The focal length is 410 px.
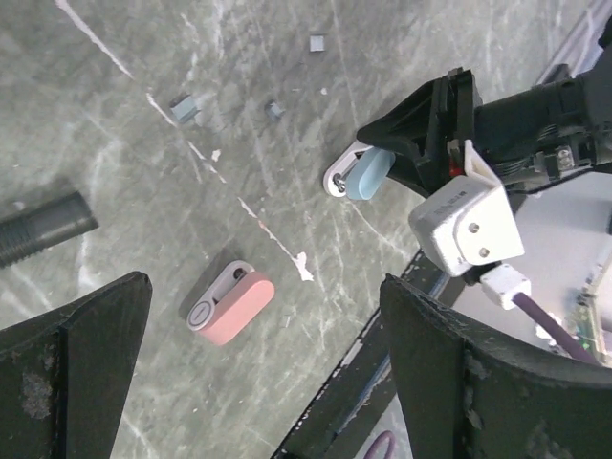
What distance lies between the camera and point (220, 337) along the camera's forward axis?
0.981ft

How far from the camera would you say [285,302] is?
0.372 meters

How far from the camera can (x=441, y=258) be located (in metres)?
0.224

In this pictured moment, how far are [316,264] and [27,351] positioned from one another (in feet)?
1.041

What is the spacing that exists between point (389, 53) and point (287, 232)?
0.192 metres

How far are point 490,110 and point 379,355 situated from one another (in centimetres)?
30.2

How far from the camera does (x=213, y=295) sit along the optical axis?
0.311 m

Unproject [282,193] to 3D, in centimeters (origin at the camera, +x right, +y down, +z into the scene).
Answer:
(-2.0, -3.0, 34.3)

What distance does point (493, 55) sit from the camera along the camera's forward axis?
48.9 cm

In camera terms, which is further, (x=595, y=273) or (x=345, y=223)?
(x=595, y=273)

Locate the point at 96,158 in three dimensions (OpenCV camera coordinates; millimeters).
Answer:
(-130, -44, 248)

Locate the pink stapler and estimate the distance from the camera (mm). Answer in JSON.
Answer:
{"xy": [229, 304], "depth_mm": 296}

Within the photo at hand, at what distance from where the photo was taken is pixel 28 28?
0.212 m

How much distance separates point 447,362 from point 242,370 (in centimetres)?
29.7

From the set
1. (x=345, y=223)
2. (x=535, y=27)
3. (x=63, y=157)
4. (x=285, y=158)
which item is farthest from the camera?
(x=535, y=27)

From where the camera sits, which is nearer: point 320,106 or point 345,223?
point 320,106

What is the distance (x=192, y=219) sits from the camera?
29.7cm

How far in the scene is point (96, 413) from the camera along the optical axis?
0.336 feet
